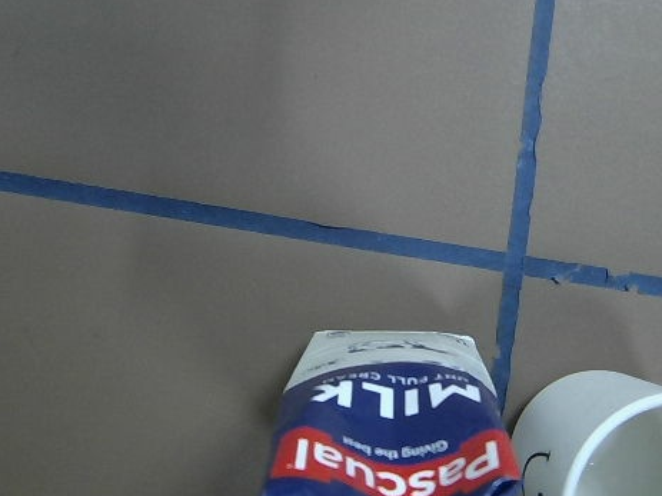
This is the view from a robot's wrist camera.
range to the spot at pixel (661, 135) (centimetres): 33.8
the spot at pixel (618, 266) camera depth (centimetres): 33.6
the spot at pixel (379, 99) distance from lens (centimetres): 33.6
